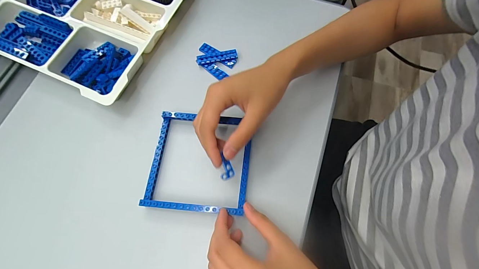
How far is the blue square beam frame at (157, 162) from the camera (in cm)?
30.7
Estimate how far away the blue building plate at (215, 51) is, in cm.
37.1
